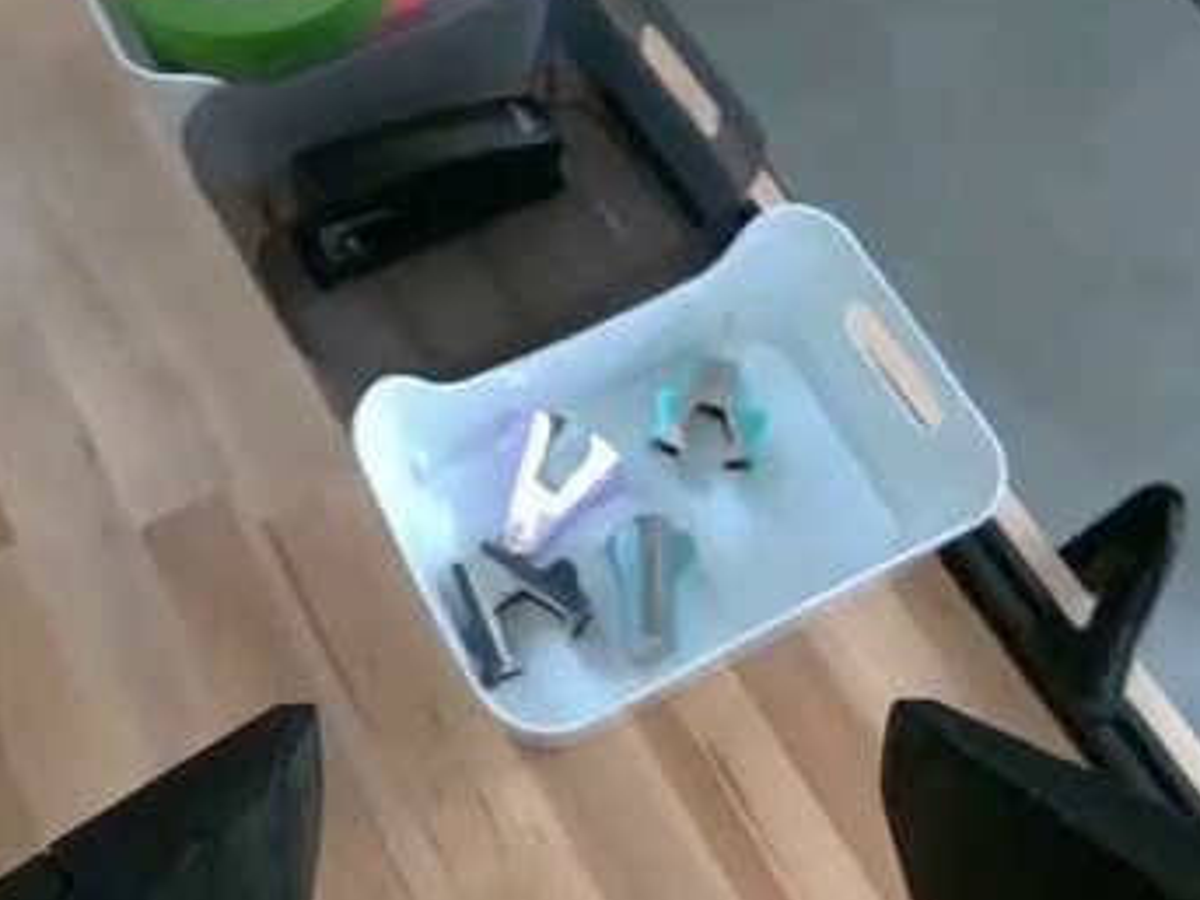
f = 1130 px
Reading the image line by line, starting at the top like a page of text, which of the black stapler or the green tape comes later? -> the black stapler
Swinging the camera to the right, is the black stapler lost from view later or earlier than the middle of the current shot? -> earlier
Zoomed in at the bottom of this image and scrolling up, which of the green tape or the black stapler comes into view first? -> the black stapler
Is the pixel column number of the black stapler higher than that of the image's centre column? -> no
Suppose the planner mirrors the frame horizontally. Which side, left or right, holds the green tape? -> right
